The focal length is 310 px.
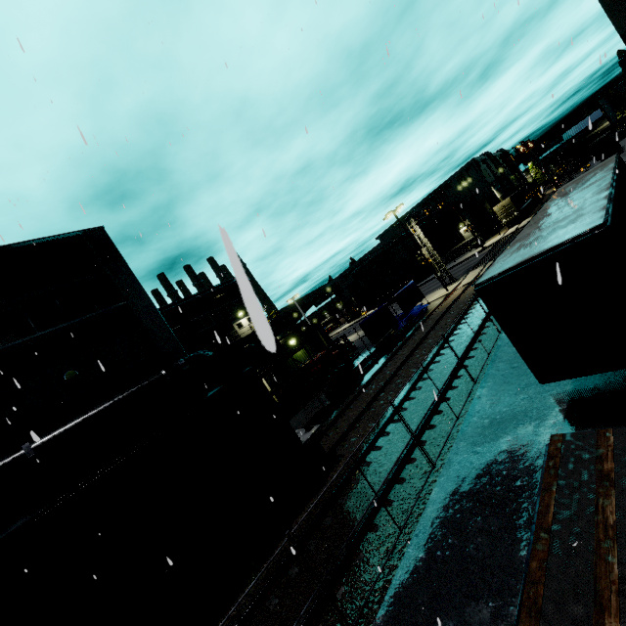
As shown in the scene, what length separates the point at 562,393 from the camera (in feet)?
28.3

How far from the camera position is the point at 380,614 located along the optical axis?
18.9 ft

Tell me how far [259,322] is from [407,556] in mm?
8170

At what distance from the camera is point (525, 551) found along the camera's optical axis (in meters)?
5.57

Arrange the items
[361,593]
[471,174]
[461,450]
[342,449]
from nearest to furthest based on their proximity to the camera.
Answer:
1. [361,593]
2. [461,450]
3. [342,449]
4. [471,174]

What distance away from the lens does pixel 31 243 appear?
45.4ft

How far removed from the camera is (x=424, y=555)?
20.8ft

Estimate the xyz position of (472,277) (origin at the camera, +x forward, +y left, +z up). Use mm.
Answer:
(30266, -15464, 3452)

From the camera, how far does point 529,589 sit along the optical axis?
3523mm

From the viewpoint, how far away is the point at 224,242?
0.48 m

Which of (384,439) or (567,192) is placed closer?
(384,439)

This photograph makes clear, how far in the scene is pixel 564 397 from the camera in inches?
333

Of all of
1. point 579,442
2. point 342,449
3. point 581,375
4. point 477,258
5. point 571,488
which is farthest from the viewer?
point 477,258

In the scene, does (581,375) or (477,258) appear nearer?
(581,375)

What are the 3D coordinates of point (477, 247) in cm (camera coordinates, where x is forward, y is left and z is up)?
(5078, -2674, 1055)

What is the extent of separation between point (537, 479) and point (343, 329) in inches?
2520

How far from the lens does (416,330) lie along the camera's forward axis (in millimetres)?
23906

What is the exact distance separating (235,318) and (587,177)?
103 ft

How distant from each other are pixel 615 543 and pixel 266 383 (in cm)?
2404

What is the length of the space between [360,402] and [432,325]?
8376 millimetres

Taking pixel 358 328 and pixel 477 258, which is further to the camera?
pixel 358 328

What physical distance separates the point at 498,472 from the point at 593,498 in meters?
3.75

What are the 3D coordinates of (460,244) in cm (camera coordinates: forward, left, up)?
(6456, -3036, 1422)
